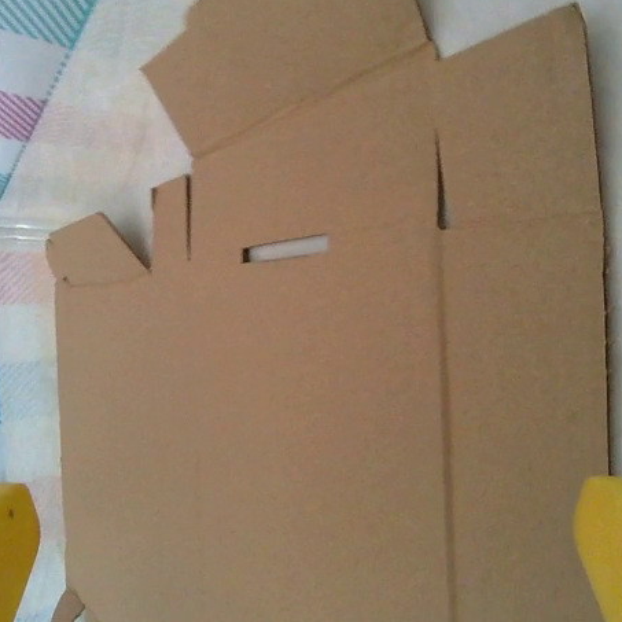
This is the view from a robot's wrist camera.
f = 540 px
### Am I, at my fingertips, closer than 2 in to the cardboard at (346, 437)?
nope

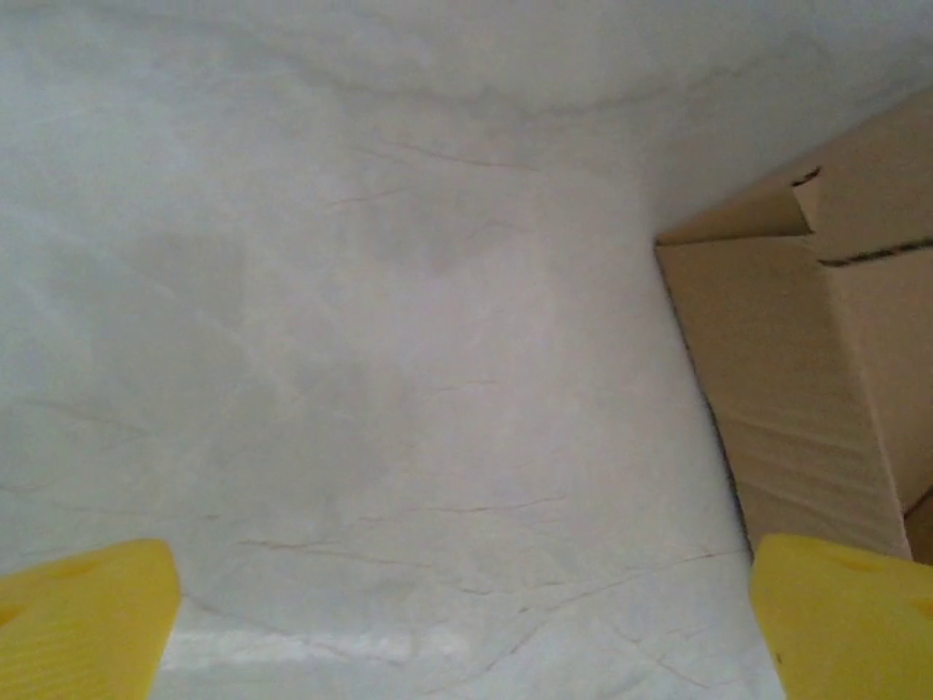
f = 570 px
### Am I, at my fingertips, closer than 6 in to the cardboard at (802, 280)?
yep

